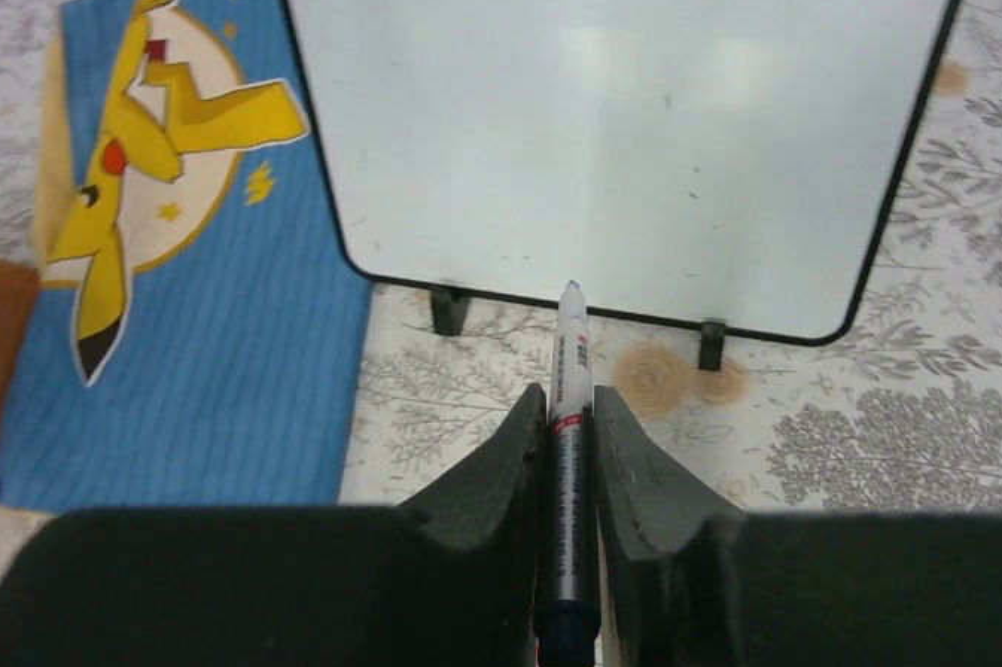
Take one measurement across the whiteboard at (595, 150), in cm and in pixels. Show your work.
True size ≈ 29.2 cm
Opposite edges: (323, 150), (901, 150)
Apparent size = 901 - 323 = 578 px
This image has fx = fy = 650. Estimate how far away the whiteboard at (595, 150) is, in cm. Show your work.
Distance from the camera = focal length · true size / apparent size = 650 · 29.2 / 578 = 32.8 cm
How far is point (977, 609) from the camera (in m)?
0.03
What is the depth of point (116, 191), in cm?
43.3
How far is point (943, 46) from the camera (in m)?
0.26
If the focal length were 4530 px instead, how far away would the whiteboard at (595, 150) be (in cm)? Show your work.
Distance from the camera = focal length · true size / apparent size = 4530 · 29.2 / 578 = 228.9 cm
